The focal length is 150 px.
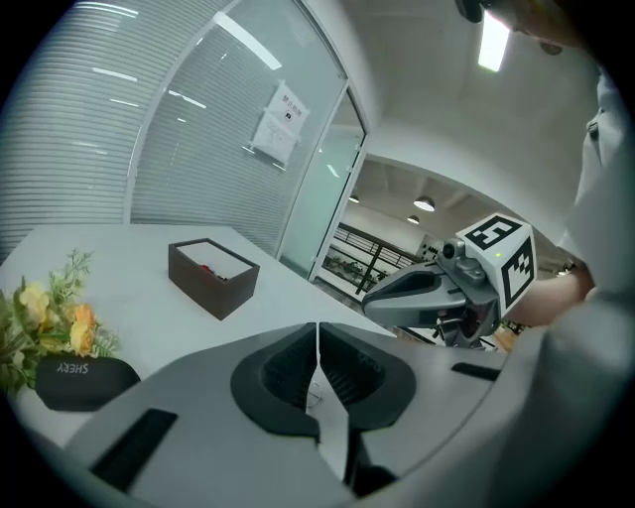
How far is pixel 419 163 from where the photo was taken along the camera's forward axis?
1.742 meters

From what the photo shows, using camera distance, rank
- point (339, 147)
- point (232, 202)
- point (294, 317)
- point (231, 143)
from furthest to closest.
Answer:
point (339, 147)
point (232, 202)
point (231, 143)
point (294, 317)

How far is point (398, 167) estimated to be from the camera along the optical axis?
203.5 centimetres

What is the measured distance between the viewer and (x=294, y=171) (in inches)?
43.95

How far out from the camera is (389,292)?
164 millimetres

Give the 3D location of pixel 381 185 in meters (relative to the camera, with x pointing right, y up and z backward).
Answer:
(1.998, 2.028, -4.140)

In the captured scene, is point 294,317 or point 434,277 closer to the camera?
point 434,277

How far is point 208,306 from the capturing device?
0.887ft

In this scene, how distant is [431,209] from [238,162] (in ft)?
13.093

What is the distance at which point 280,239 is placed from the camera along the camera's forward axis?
1.371 metres

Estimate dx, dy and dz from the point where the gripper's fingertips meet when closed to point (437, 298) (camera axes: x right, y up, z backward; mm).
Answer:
(105, 10, -4)

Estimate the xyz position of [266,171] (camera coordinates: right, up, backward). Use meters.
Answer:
(-0.334, 0.542, -0.914)

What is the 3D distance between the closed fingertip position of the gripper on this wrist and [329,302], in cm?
42.2

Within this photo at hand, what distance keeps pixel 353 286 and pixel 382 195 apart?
3.153 meters

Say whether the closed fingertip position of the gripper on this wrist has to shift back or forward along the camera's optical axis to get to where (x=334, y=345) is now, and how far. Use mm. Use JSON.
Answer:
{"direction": "back", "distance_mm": 25}

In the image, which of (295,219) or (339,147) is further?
(339,147)

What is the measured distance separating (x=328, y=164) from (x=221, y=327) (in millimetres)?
1787

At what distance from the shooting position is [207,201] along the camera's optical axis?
0.693m

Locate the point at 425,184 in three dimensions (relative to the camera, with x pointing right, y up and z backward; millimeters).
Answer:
(2963, 1832, -3341)

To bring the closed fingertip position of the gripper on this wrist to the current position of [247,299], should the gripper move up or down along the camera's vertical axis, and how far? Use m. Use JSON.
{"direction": "down", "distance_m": 0.072}

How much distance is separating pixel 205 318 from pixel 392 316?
340mm

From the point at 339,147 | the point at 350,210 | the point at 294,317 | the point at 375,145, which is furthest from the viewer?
the point at 350,210

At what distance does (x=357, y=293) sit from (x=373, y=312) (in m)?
2.207

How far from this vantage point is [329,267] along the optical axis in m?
2.890

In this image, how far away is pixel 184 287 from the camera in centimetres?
28.1

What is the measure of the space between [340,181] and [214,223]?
5.642 ft

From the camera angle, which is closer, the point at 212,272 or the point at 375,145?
the point at 212,272
